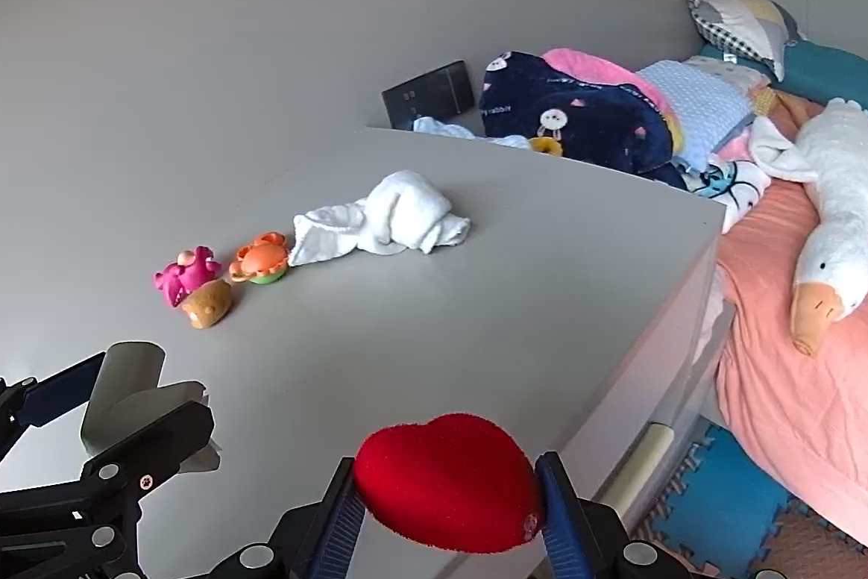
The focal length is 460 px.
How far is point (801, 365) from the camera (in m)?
0.581
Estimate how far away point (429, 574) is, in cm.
18.5
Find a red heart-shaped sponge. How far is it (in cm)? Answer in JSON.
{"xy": [447, 483], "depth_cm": 10.0}
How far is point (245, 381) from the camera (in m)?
0.289
